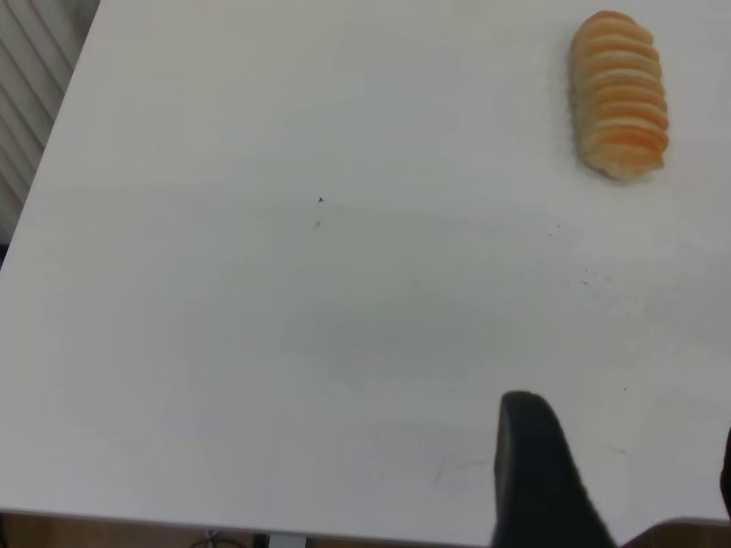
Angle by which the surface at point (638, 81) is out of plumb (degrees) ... 78
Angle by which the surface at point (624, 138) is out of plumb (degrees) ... 73
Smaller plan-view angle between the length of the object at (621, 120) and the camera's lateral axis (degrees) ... 85
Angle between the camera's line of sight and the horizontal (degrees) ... 62
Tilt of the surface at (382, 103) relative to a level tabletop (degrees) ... 0
